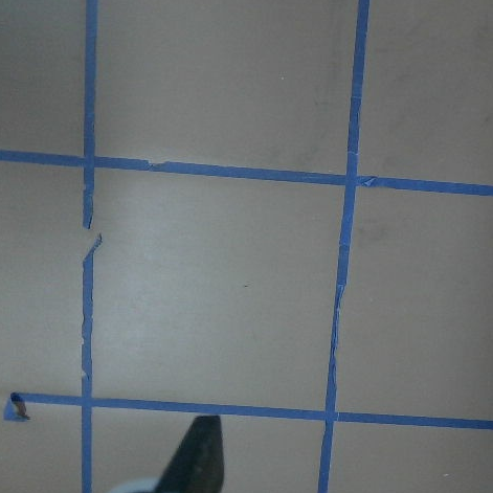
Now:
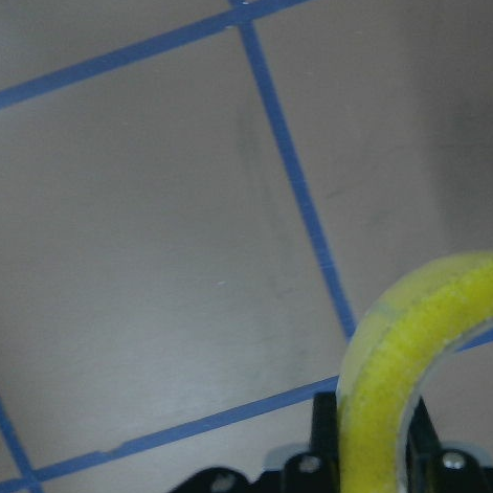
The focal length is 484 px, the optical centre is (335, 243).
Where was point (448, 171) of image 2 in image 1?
[458, 67]
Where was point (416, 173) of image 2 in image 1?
[437, 59]
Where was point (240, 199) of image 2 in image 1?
[318, 26]
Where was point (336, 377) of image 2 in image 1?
[328, 175]
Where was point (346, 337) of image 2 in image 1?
[349, 151]
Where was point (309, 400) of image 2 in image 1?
[303, 183]
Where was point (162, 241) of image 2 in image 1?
[255, 31]
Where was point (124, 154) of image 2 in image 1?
out of view
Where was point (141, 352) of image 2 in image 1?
[207, 102]
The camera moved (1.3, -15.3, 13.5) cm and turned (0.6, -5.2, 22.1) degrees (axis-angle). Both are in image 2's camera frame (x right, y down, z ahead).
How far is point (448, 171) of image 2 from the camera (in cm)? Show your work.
In image 1: (458, 67)
Lens distortion: small
Without the rotation = (458, 67) rotated by (-0.6, 5.2, -22.1) degrees = (428, 27)
Shift in y = 27 − 171 = -144 px
Pixels from centre = 27 − 243 = -216 px
Depth = (focal length × move down − pixels from centre × move ahead) ÷ shift = (484 × (-15.3) − (-216) × 13.5) ÷ (-144) = (-7405.2 − (-2916)) ÷ (-144) = -4489.2 ÷ (-144) = 31.2 cm
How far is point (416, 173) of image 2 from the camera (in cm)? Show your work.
In image 1: (437, 59)
Lens distortion: small
Without the rotation = (437, 59) rotated by (-0.6, 5.2, -22.1) degrees = (405, 28)
Shift in y = 28 − 173 = -145 px
Pixels from centre = 28 − 243 = -215 px
Depth = (focal length × move down − pixels from centre × move ahead) ÷ shift = (484 × (-15.3) − (-215) × 13.5) ÷ (-145) = (-7405.2 − (-2902.5)) ÷ (-145) = -4502.7 ÷ (-145) = 31.1 cm
